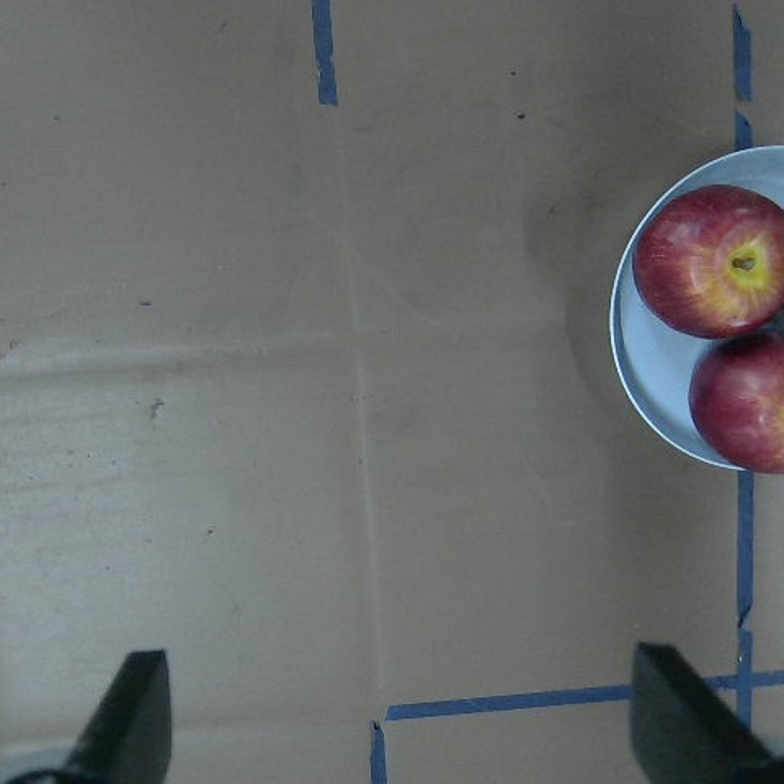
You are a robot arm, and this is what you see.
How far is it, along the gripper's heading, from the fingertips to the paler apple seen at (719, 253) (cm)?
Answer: Around 22.2 cm
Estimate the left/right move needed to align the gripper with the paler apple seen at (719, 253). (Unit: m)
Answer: Right 0.171 m
